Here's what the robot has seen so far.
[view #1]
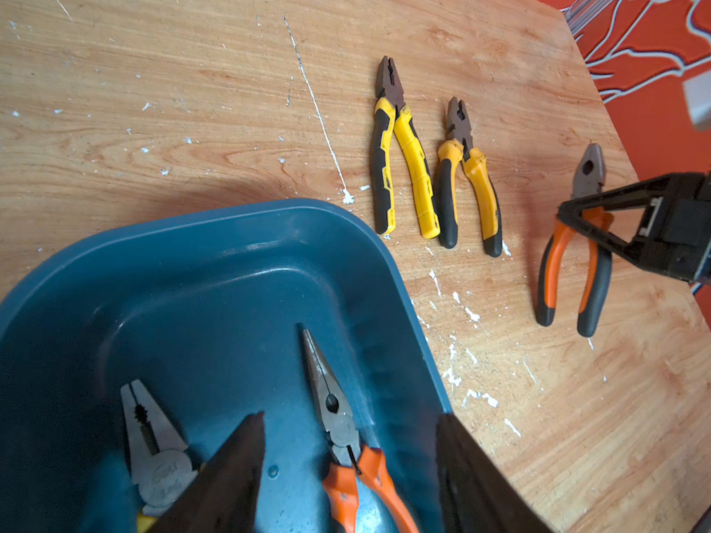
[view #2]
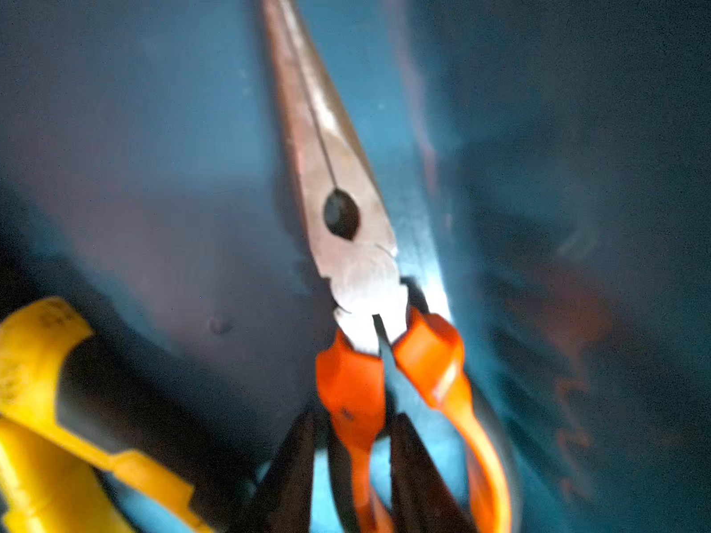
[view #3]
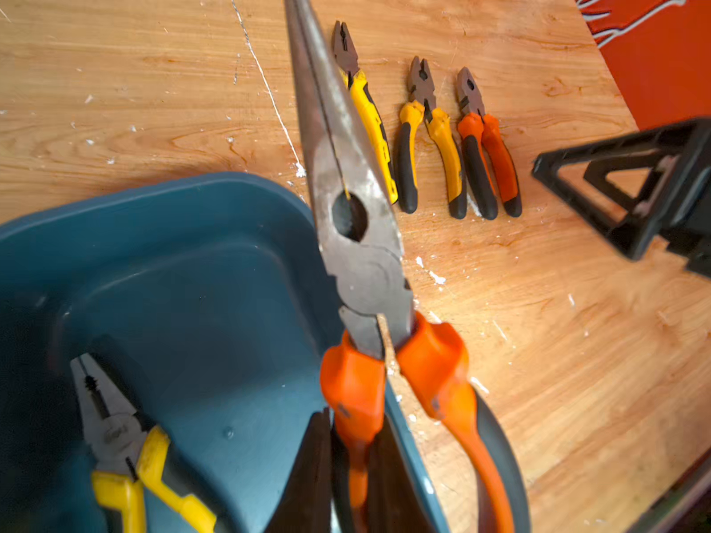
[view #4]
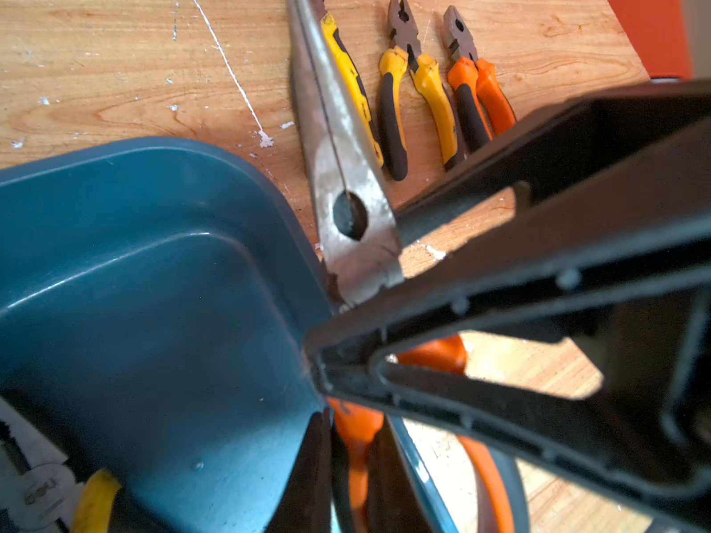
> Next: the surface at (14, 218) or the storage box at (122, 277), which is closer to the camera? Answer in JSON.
{"answer": "surface at (14, 218)"}
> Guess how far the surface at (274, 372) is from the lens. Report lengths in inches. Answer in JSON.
{"answer_in": 6.5}
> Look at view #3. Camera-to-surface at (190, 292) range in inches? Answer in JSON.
{"answer_in": 7.5}
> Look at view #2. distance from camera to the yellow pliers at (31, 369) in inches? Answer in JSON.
{"answer_in": 2.4}
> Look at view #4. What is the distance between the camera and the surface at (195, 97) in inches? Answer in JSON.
{"answer_in": 7.5}
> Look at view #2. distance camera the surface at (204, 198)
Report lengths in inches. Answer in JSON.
{"answer_in": 2.8}
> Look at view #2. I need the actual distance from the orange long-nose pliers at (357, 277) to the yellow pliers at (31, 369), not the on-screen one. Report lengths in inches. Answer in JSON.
{"answer_in": 2.9}
